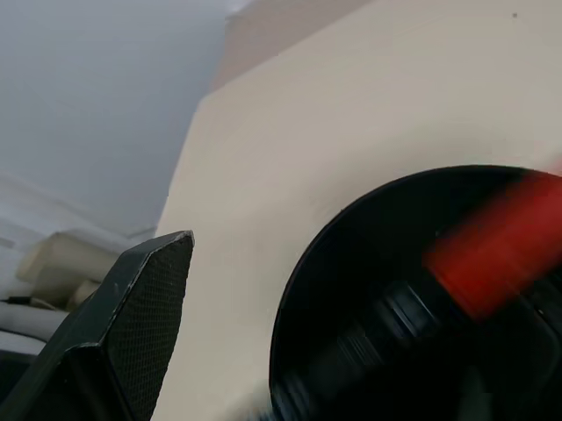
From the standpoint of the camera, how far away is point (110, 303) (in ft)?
0.204

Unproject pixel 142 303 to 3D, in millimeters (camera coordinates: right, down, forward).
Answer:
(-27, 18, 68)

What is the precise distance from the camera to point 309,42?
37.8 centimetres

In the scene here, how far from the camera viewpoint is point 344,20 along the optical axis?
357 mm

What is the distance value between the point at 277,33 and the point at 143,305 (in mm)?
439

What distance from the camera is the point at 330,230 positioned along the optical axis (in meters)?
0.138

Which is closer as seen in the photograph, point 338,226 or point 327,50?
point 338,226

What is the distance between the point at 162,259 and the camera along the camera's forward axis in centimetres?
7.8

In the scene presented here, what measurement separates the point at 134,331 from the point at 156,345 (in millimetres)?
10

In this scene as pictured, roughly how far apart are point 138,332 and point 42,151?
37.53 inches

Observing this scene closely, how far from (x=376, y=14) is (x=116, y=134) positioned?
0.638 m

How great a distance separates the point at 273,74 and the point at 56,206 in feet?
3.122

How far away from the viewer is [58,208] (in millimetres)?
1049

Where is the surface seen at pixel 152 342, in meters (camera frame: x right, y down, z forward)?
(-0.027, 0.027, 0.071)

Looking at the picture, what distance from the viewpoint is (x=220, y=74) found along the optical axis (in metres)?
0.476

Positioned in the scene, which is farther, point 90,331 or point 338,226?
point 338,226

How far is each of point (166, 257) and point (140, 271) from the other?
0.039 ft

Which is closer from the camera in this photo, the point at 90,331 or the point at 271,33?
the point at 90,331

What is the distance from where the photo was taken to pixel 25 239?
109.3 centimetres

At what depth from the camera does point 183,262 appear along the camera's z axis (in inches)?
3.65

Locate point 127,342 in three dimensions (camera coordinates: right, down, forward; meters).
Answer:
(-0.028, 0.024, 0.062)

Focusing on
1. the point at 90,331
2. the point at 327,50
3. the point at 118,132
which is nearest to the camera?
the point at 90,331

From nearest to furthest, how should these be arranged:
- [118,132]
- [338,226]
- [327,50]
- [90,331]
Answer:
1. [90,331]
2. [338,226]
3. [327,50]
4. [118,132]
